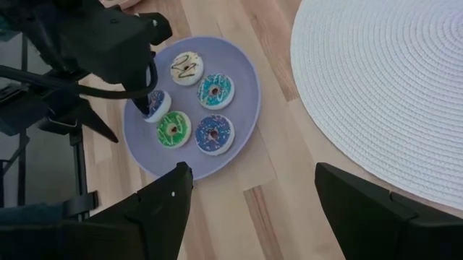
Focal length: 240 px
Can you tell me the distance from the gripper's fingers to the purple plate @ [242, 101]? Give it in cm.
19.2
